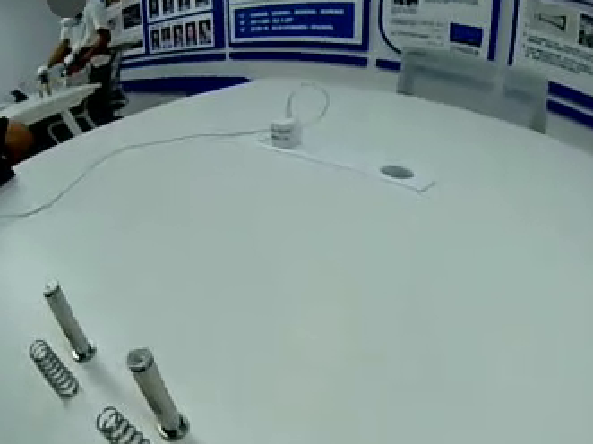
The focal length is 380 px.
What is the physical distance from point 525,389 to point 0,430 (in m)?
0.328

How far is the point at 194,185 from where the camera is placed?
431mm

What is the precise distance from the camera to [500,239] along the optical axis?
0.331 metres

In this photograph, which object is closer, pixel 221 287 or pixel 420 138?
pixel 221 287

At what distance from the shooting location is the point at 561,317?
0.766ft

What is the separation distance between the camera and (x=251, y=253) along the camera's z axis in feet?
1.002

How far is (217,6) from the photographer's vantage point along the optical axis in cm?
259.9

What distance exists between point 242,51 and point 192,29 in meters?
0.607

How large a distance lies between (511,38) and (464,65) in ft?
3.466

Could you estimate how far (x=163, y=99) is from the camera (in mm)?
3525

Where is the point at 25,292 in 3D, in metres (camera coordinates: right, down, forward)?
(-0.241, 0.049, 0.269)

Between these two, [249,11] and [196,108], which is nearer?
[196,108]

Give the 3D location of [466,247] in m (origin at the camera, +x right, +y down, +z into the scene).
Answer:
(0.152, 0.018, 0.314)

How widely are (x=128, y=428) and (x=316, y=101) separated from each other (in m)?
0.803

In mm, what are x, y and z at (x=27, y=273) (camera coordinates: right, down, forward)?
(-258, 34, 295)

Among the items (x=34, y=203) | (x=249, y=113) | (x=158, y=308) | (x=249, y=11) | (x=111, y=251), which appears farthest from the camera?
(x=249, y=11)

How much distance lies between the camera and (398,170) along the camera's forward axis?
466 mm

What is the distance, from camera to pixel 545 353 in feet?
0.669

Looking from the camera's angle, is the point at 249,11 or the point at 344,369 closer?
the point at 344,369

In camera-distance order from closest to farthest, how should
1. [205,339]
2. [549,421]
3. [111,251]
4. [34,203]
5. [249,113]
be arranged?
[549,421] < [205,339] < [111,251] < [34,203] < [249,113]

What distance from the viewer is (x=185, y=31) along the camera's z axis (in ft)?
9.572

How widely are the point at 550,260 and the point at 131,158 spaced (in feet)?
1.855

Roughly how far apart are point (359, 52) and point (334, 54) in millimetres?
181
